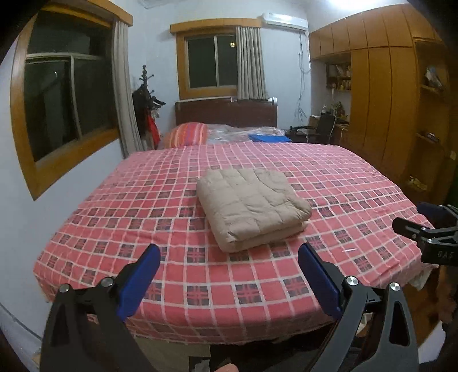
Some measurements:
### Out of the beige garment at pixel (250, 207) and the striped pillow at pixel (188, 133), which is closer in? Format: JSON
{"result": "beige garment"}

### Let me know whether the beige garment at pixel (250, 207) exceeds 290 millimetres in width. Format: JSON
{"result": false}

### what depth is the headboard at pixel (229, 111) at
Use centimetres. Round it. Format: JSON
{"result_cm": 299}

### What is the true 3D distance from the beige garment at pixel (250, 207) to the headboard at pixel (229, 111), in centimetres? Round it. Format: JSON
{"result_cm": 303}

